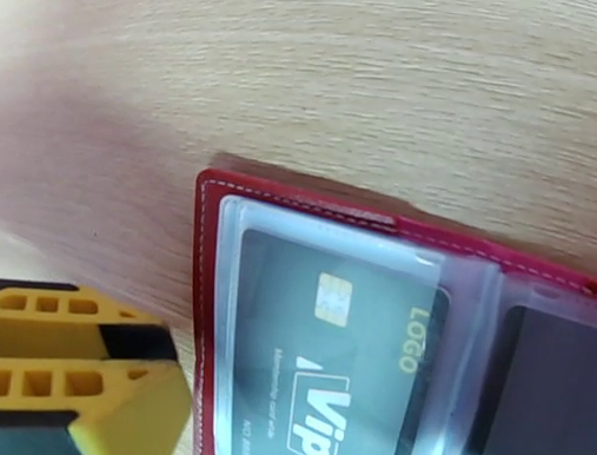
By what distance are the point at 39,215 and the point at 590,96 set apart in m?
0.221

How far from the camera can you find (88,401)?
3.81 inches

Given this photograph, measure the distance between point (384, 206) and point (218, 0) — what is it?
7.7 centimetres

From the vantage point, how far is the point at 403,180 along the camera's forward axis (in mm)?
108

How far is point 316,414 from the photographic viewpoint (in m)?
0.122

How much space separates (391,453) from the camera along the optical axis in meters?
0.110

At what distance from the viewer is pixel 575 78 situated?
83mm

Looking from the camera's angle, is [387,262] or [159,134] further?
[159,134]

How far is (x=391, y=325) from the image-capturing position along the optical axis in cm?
10.6

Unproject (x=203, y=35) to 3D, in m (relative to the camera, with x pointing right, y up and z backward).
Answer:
(-0.029, 0.056, -0.135)

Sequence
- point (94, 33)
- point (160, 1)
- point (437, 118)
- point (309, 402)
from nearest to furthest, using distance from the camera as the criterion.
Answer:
point (437, 118), point (309, 402), point (160, 1), point (94, 33)

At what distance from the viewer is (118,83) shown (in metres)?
0.160

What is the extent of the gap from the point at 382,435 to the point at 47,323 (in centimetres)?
9.6

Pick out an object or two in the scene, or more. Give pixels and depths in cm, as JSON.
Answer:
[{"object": "dark VIP credit card", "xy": [336, 397], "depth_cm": 11.7}]

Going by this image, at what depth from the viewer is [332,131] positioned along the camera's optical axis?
0.381ft

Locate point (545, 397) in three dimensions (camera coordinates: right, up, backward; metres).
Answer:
(0.051, -0.035, -0.089)

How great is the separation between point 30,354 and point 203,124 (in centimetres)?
8.4
